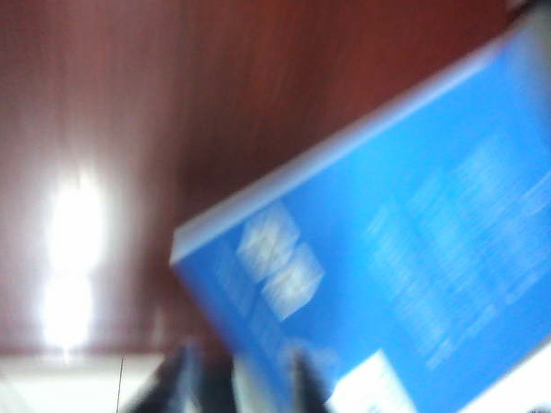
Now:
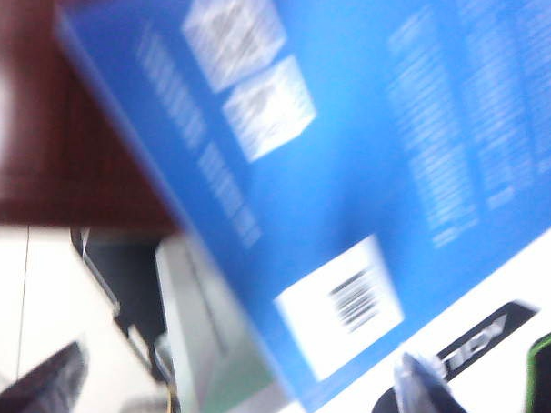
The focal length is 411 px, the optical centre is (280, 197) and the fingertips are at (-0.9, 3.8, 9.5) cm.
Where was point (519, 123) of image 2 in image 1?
[477, 271]
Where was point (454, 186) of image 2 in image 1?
[432, 323]
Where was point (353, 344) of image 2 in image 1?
out of view
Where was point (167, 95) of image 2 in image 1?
[229, 289]
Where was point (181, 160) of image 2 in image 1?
[238, 325]
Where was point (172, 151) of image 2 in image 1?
[233, 320]
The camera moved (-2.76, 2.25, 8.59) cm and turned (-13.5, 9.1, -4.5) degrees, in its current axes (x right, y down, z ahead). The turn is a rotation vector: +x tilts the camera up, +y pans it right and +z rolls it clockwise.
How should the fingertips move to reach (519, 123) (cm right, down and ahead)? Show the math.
In image 1: (477, 271)
Lens distortion: small
Corrected for the turn = (477, 271) rotated by (13.5, -9.1, 4.5) degrees = (397, 183)
Shift in x = 397 − 519 = -122 px
Pixels from centre = 397 − 280 = 117 px
Depth = (focal length × move right − pixels from centre × move ahead) ÷ shift = (411 × (-2.76) − 117 × 8.59) ÷ (-122) = (-1134.36 − 1005.03) ÷ (-122) = -2139.39 ÷ (-122) = 17.5 cm
Right of the camera = (x − centre x) × depth ÷ focal length = (519 − 280) × 17.5 ÷ 411 = 10.2 cm
Down from the camera = (y − centre y) × depth ÷ focal length = (123 − 197) × 17.5 ÷ 411 = -3.2 cm
Offset = (right, down, depth) − fingertips = (10.2, -3.2, 17.5) − (-0.9, 3.8, 9.5) = (11.1, -7.0, 8.0) cm
Is that point where the fingertips would close? no
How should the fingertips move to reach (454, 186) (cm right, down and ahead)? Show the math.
In image 1: (432, 323)
Lens distortion: small
Corrected for the turn = (432, 323) rotated by (13.5, -9.1, 4.5) degrees = (351, 227)
Shift in x = 351 − 454 = -103 px
Pixels from centre = 351 − 280 = 71 px
Depth = (focal length × move right − pixels from centre × move ahead) ÷ shift = (411 × (-2.76) − 71 × 8.59) ÷ (-103) = (-1134.36 − 609.89) ÷ (-103) = -1744.25 ÷ (-103) = 16.9 cm
Right of the camera = (x − centre x) × depth ÷ focal length = (454 − 280) × 16.9 ÷ 411 = 7.2 cm
Down from the camera = (y − centre y) × depth ÷ focal length = (186 − 197) × 16.9 ÷ 411 = -0.5 cm
Offset = (right, down, depth) − fingertips = (7.2, -0.5, 16.9) − (-0.9, 3.8, 9.5) = (8.1, -4.3, 7.4) cm
Is that point where the fingertips would close? no
